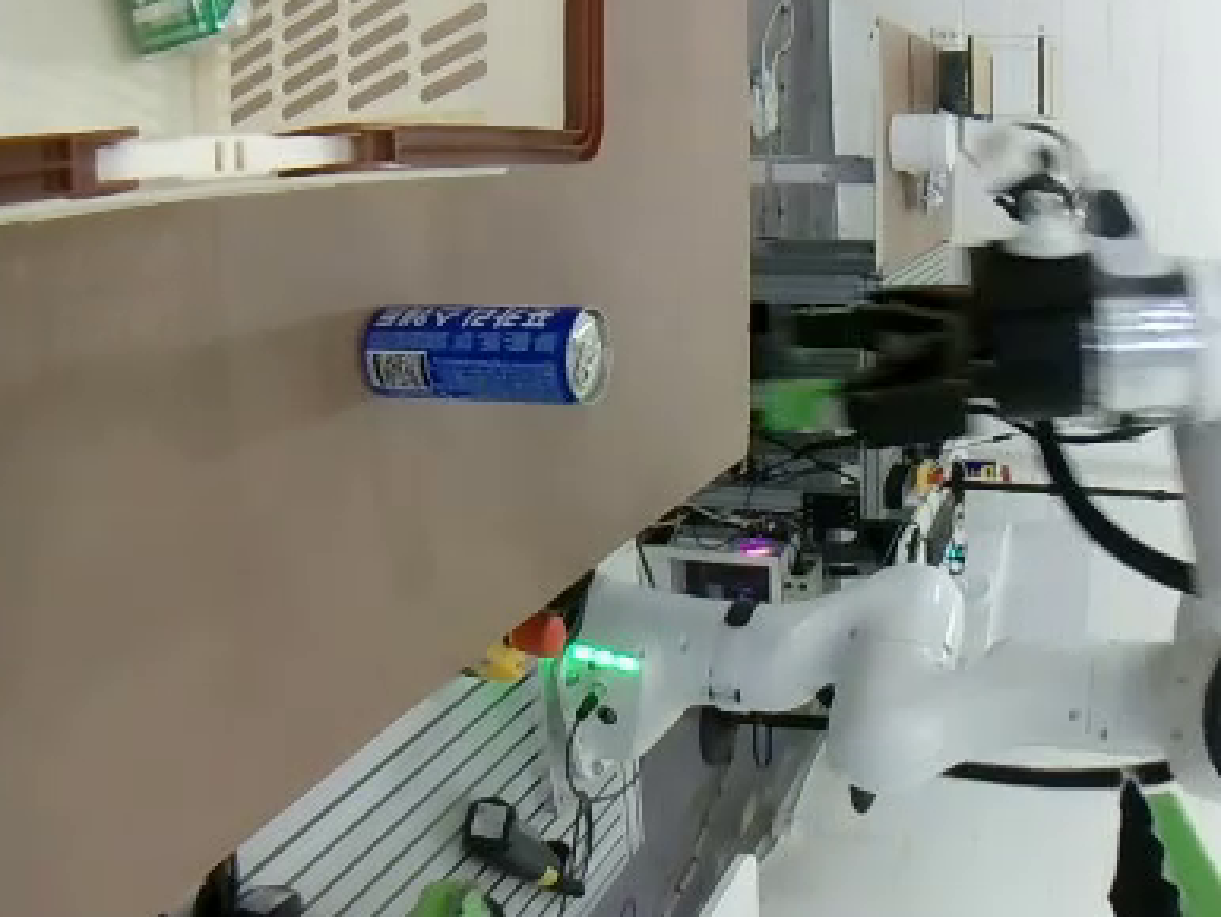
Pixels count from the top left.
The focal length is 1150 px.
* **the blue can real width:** 0.051 m.
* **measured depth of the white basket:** 0.272 m.
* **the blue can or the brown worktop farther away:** The blue can.
